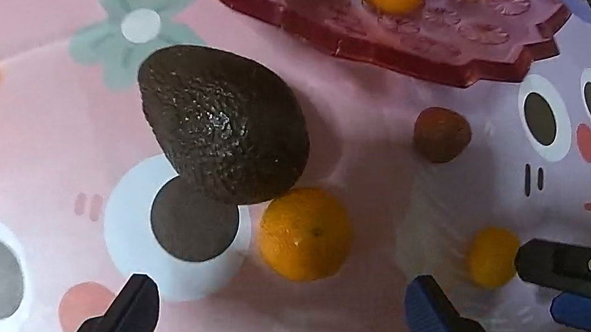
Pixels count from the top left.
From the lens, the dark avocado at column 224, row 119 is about 133 mm away.
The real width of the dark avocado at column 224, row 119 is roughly 54 mm.
